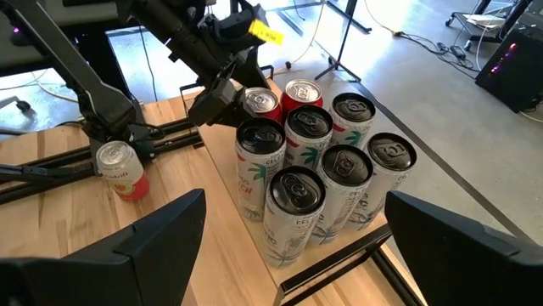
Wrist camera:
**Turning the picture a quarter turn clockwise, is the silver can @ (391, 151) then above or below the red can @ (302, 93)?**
Below

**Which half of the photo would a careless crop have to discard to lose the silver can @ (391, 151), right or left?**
Right

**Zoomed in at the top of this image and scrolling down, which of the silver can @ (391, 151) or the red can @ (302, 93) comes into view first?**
The red can

